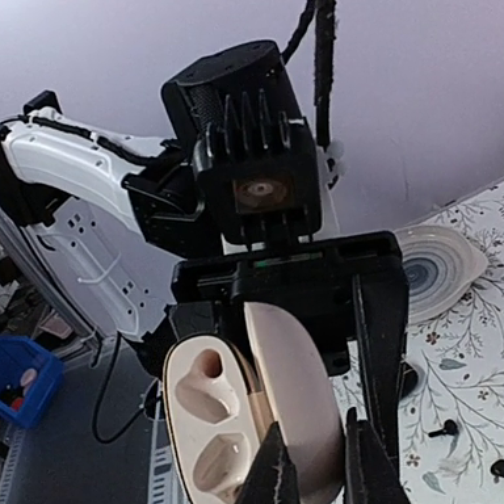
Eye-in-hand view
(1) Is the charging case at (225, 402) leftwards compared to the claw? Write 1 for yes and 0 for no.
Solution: 1
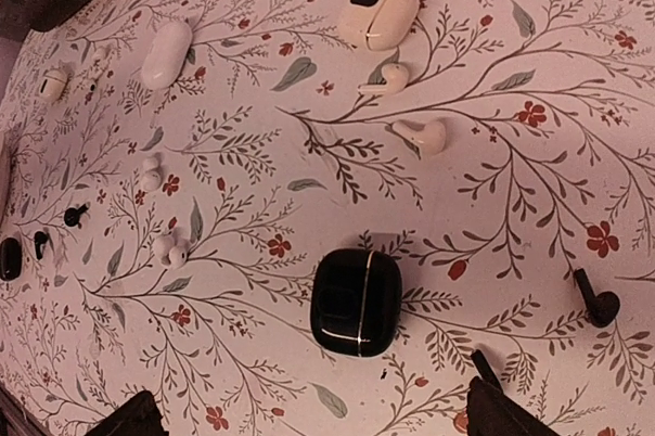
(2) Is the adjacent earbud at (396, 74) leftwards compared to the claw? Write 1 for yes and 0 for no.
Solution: 0
